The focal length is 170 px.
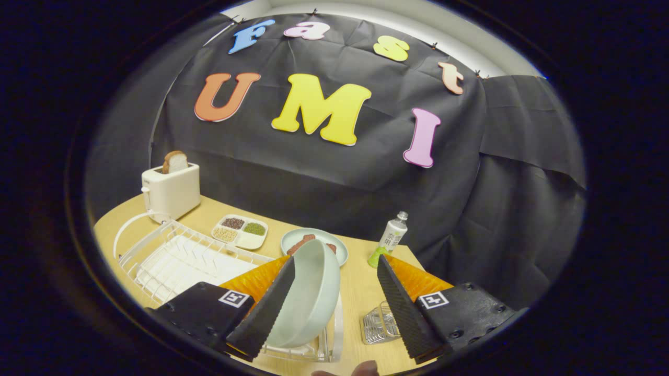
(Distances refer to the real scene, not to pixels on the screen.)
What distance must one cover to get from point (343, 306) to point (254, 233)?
0.340 meters

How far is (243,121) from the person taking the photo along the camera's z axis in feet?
1.761

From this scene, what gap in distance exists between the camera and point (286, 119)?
57.2cm

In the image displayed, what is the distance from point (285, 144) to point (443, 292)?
65.6 cm

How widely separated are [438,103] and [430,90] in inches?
3.55

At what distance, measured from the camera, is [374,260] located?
1.469 feet

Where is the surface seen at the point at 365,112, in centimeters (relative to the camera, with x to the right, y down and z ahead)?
(10.6, -37.2, 61.2)

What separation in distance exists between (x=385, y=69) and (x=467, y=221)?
96.3cm

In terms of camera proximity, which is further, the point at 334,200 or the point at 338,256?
the point at 334,200

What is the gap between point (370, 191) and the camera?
68.4cm

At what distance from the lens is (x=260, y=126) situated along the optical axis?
1.833 ft

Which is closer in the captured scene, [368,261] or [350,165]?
[368,261]

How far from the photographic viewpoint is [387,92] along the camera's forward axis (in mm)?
597

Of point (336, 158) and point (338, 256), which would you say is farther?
point (336, 158)

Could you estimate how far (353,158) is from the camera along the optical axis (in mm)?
646

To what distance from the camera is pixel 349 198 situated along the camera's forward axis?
0.681m

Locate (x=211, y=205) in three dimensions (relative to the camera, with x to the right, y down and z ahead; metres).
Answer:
(-0.481, 0.059, 0.496)
